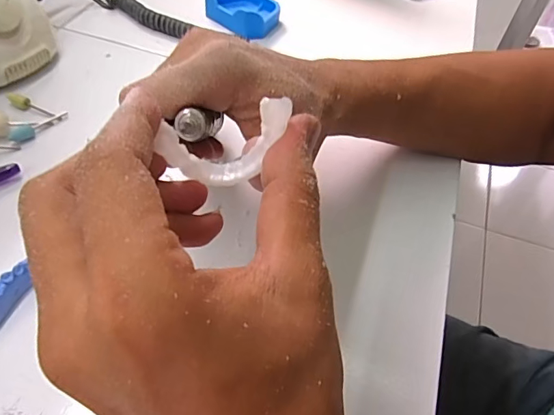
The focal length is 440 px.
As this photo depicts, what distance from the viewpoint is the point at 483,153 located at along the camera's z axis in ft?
1.215

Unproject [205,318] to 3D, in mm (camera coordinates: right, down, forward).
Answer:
(-18, 29, 110)

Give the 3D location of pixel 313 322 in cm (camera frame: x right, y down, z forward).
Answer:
(1.1, 3.6, 13.7)

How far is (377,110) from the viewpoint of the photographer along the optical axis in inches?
11.89

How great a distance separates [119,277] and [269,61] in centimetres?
17.1

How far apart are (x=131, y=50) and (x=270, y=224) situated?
360mm

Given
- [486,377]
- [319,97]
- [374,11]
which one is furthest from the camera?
[374,11]

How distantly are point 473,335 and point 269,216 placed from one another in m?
0.468

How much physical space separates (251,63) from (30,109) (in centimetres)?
22.9

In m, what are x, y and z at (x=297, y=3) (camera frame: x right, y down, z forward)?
(0.024, -0.258, 0.600)

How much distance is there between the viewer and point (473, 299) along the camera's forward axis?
1423 millimetres

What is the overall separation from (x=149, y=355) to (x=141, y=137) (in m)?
0.070

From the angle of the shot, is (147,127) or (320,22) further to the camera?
(320,22)

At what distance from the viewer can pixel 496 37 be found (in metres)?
1.684

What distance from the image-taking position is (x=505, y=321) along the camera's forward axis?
59.14 inches

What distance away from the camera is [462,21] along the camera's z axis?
0.573 m

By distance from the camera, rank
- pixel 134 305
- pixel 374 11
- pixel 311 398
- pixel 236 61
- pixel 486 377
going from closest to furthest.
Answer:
pixel 134 305 → pixel 311 398 → pixel 236 61 → pixel 486 377 → pixel 374 11

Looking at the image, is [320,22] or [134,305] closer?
[134,305]

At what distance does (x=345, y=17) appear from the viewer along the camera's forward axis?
59.2 centimetres

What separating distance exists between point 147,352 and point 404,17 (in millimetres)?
565

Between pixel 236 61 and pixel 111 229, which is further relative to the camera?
pixel 236 61

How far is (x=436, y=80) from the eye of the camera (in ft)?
1.040

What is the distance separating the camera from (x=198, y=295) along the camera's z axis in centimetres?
11.2
